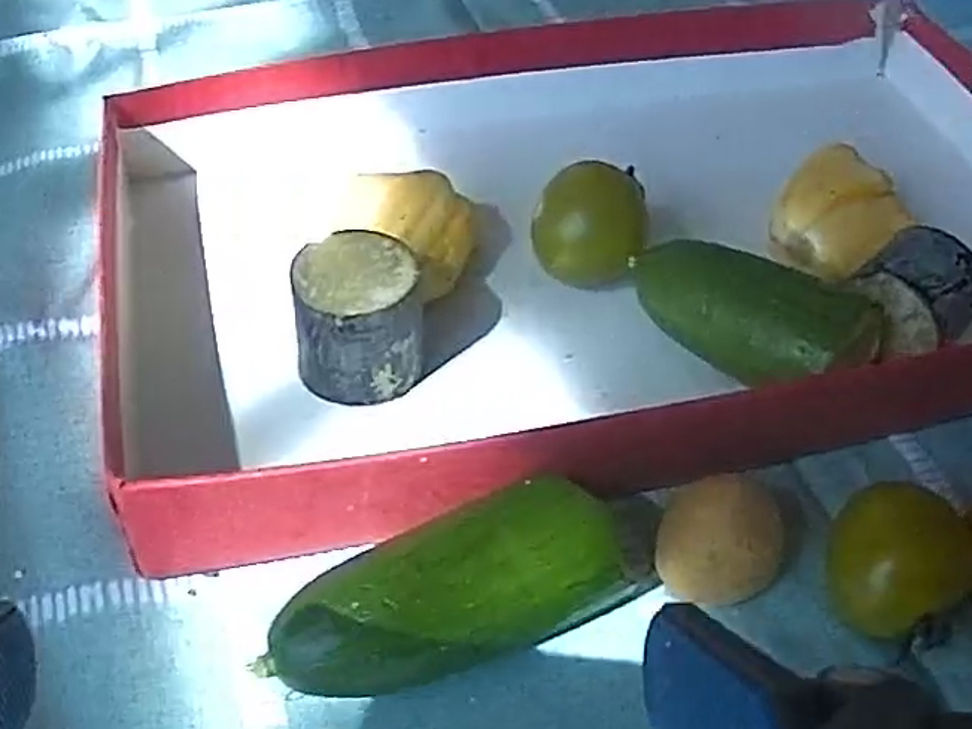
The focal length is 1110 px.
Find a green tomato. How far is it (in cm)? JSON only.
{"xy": [589, 225], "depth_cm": 30.7}
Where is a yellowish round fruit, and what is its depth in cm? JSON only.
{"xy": [720, 543], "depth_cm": 22.8}
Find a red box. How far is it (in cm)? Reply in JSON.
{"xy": [674, 425], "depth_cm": 24.7}
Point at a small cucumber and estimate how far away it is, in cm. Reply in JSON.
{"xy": [758, 312], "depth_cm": 27.0}
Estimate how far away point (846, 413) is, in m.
0.259
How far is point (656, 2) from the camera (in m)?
0.483
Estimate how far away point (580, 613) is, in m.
0.222
